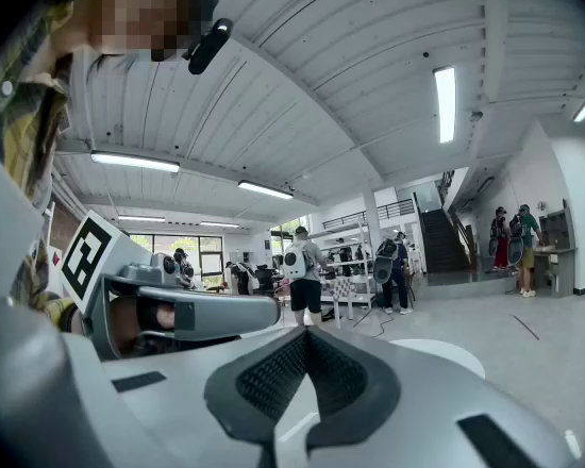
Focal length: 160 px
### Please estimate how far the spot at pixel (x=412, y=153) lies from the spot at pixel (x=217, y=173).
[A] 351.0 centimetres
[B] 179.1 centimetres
A

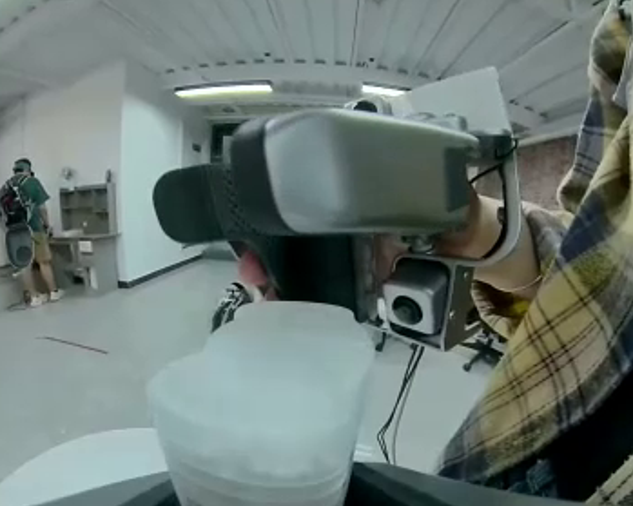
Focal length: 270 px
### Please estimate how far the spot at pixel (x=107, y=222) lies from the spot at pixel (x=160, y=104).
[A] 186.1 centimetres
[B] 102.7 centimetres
A

